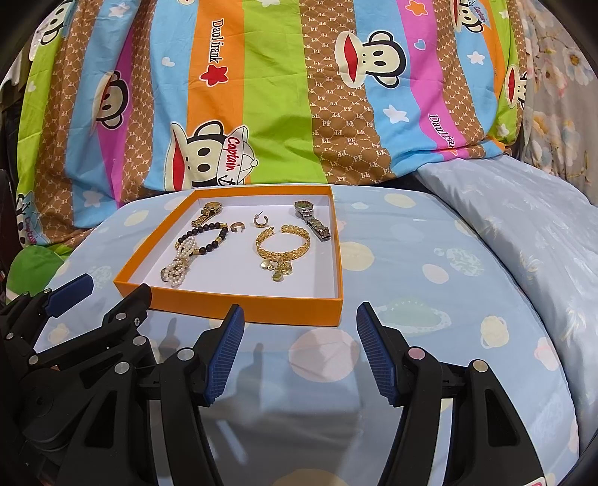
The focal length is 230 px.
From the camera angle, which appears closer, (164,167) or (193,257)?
(193,257)

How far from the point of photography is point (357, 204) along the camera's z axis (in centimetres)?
32.5

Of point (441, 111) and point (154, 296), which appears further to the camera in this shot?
point (441, 111)

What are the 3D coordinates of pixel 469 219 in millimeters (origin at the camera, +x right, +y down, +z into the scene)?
(245, -47, 269)

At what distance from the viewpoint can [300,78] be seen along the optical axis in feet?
1.364

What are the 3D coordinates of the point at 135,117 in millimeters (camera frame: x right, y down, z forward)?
(-451, -368, 432)

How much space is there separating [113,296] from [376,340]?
0.851 ft

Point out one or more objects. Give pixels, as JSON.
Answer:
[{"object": "gold charm bracelet", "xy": [284, 242]}, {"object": "pale blue duvet", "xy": [523, 231]}]

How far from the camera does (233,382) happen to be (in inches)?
5.22

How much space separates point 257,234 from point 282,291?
0.096 meters

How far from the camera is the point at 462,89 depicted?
434 mm

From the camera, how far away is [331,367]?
142 millimetres

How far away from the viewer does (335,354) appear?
5.87 inches

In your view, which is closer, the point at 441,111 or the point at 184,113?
the point at 184,113

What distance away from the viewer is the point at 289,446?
0.324 feet

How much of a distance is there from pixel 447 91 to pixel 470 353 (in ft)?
2.294

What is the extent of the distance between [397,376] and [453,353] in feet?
0.374

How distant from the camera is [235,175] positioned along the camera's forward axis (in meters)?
0.437
